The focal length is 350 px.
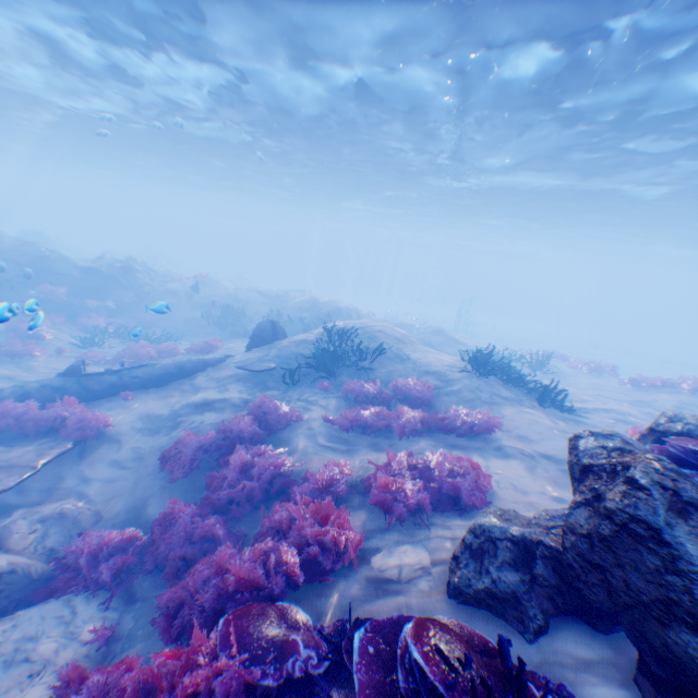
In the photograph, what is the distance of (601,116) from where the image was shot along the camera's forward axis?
14195mm

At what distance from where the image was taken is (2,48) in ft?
51.6

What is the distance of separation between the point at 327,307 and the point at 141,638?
1873cm

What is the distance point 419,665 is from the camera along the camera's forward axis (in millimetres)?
2480

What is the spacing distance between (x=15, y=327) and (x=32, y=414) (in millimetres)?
9204

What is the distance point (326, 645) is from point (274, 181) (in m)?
37.8

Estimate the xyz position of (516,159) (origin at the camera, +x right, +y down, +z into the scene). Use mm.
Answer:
(9646, -10903, 20109)

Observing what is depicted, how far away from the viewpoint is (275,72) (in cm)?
1445

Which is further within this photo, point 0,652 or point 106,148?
point 106,148

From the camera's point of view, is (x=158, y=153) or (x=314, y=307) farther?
(x=158, y=153)

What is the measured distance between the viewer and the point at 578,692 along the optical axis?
9.46ft

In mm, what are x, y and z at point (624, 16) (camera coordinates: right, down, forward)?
(7268, -8765, 9211)

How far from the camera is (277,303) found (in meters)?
23.8

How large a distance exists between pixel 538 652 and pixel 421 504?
2.66 meters

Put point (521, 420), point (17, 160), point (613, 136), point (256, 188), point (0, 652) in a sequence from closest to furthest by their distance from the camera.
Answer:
point (0, 652), point (521, 420), point (613, 136), point (256, 188), point (17, 160)

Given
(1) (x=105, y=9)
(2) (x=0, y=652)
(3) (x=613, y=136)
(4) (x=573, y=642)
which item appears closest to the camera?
(4) (x=573, y=642)

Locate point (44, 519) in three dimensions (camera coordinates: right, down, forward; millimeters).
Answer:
(-6056, 3391, 6934)

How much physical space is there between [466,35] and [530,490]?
42.6 feet

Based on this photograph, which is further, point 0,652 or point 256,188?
point 256,188

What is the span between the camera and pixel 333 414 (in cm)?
951

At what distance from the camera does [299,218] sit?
61531mm

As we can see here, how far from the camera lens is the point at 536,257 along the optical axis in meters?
69.8

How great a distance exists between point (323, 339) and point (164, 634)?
31.3 feet
